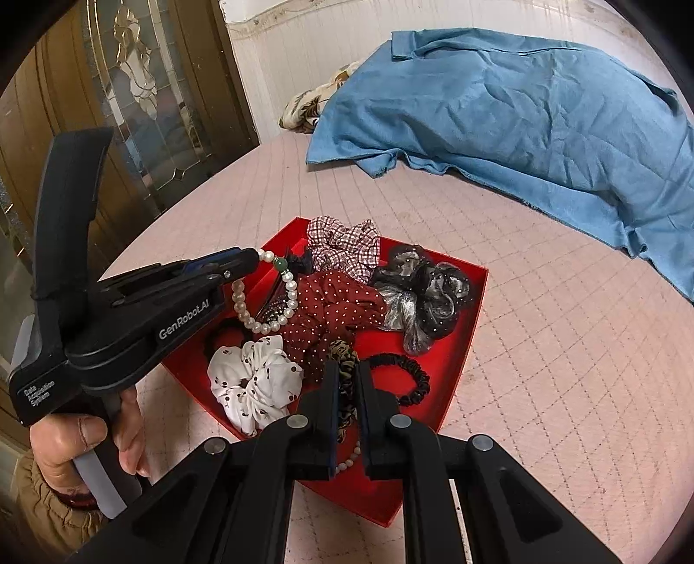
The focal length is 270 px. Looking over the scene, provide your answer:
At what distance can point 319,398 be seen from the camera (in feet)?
0.303

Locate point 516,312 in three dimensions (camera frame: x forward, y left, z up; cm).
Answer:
(23.6, -18.2, -1.3)

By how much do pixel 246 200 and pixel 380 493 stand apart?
0.500 m

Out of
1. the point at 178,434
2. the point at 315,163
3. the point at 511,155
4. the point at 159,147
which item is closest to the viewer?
the point at 178,434

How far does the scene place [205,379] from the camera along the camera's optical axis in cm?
22.2

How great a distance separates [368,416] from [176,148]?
1.098 m

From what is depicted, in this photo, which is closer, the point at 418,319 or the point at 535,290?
the point at 418,319

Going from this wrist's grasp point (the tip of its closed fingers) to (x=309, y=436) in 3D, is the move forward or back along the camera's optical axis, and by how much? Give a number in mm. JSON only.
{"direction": "back", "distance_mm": 55}

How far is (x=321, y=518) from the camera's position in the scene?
143 mm

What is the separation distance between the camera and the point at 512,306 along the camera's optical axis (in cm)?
24.1

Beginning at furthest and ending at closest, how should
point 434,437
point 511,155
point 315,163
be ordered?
point 315,163 > point 511,155 > point 434,437

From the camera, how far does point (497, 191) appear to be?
0.387 metres

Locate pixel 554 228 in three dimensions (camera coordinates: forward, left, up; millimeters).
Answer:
(308, -331, 111)

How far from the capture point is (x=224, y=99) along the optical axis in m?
0.789

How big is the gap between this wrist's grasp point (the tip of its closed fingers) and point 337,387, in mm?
28

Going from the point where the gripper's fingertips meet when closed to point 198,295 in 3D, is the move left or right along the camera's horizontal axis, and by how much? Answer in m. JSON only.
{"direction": "left", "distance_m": 0.066}

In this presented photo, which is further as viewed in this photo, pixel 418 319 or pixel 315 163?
pixel 315 163

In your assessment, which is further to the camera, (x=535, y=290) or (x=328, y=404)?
(x=535, y=290)

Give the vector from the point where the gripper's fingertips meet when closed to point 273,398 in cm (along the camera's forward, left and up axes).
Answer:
(3.9, 4.8, -3.0)

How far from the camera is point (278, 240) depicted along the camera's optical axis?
308mm

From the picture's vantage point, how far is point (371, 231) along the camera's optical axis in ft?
0.873

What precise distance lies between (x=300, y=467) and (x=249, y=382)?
0.145 meters

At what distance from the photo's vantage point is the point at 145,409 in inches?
8.22

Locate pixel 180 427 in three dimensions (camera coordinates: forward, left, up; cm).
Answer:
(19.6, 15.3, -12.0)

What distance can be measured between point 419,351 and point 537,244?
9.95 inches

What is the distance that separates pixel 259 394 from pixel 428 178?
1.470ft

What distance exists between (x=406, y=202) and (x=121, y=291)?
38.3 centimetres
